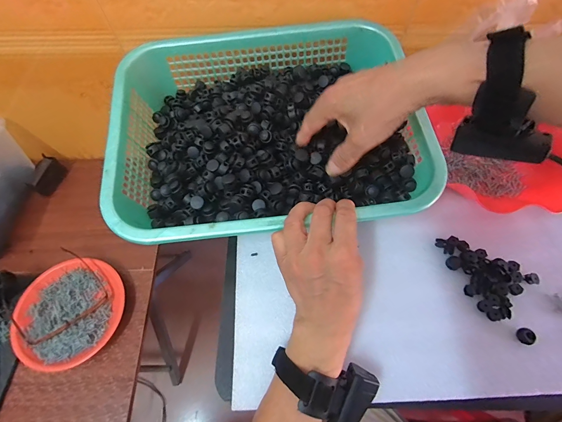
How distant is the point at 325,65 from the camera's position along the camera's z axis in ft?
1.552

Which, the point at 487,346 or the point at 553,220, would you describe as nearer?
the point at 487,346

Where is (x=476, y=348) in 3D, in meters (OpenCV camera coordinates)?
(0.228, 0.160, 0.352)

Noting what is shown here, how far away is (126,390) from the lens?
519mm

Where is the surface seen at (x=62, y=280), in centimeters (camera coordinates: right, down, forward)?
(-42.9, 13.6, 59.3)

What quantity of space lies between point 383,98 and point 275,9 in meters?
0.282

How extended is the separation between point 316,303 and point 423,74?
21.9 centimetres

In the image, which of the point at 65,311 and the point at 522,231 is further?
the point at 65,311

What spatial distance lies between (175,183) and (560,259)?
503mm

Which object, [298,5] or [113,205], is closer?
[113,205]

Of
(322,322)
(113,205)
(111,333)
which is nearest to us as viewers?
(322,322)

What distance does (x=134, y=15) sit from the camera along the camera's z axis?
0.445m

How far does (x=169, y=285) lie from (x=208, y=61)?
0.842 metres

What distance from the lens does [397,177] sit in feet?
1.212

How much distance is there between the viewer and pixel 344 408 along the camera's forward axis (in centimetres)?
29.8

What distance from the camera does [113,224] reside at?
319 millimetres

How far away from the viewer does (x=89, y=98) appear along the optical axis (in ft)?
1.915

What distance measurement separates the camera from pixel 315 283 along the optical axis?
28.6cm

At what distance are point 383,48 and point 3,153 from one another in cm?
81.1

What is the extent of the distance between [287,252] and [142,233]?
15.2 cm

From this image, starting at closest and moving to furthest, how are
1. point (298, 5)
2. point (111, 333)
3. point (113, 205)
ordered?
point (113, 205), point (298, 5), point (111, 333)

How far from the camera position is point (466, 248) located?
0.394 m

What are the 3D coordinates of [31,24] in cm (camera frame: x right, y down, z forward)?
(-38.4, -28.7, 46.4)
